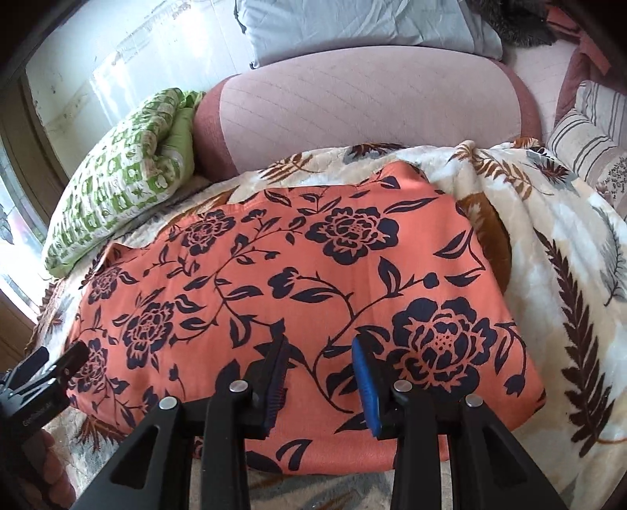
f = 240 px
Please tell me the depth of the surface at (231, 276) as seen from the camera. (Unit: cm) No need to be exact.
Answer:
20 cm
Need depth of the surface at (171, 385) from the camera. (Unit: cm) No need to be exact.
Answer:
14 cm
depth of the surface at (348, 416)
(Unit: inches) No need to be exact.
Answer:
4 in
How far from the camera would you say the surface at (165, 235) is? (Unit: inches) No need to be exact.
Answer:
11 in
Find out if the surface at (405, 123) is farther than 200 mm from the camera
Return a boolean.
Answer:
true
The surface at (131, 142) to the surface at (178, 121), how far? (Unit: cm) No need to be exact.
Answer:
16 cm
